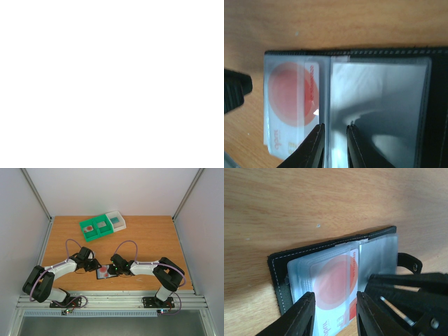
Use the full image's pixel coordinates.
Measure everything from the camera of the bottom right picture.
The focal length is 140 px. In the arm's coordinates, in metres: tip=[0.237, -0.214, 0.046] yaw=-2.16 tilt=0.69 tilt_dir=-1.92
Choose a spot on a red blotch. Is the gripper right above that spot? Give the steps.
Red blotch: at (336, 281)
Spot straight below the gripper: (319, 286)
Offset right in the picture ≈ 0.018 m
Offset up in the picture ≈ -0.002 m
Picture right, in the arm's axes = (cos(yaw), sin(yaw)) = (cos(-2.16), sin(-2.16)) = (-0.556, -0.831)
Picture up, in the arm's axes = (-sin(yaw), cos(yaw)) = (0.831, -0.556)
Move = offset right × picture right + offset up × picture up = 0.018 × (-0.556, -0.831) + (-0.002) × (0.831, -0.556) = (-0.012, -0.014) m
New position = tip + move = (0.237, -0.214) + (-0.012, -0.014) = (0.225, -0.228) m
Distance to move = √((-0.012)² + (-0.014)²) = 0.018 m
Lined up (within 0.02 m)? 0.018 < 0.02, so yes
